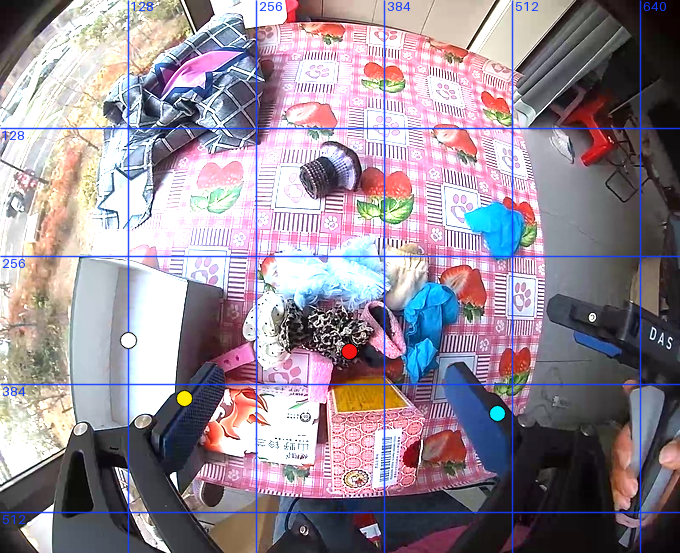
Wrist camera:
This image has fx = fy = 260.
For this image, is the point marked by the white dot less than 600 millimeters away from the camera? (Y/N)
Y

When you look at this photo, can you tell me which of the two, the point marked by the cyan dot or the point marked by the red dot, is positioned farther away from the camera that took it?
The point marked by the red dot

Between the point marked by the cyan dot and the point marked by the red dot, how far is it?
Roughly 209 millimeters

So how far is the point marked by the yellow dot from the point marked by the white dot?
Roughly 351 millimeters

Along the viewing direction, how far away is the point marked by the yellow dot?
Roughly 79 millimeters

